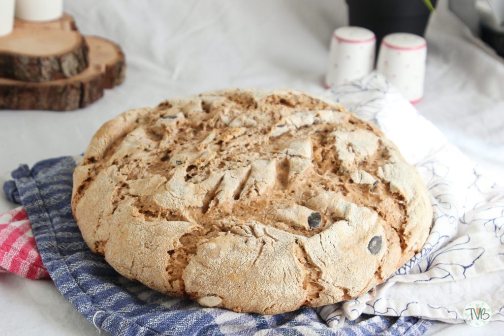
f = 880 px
narrower than 3 cm, the polka dot pepper shaker at (404, 63)?
(A) Yes (B) No
B

Length of the round bread loaf (longest side)?
(A) 24 cm (B) 49 cm (C) 12 cm
A

Longest visible extent of the polka dot pepper shaker at (404, 63)?
(A) 3 cm (B) 1 cm (C) 2 cm (D) 7 cm
D

Which of these two is further from the camera: the polka dot pepper shaker at (404, 63), the round bread loaf?
(A) the polka dot pepper shaker (B) the round bread loaf
A

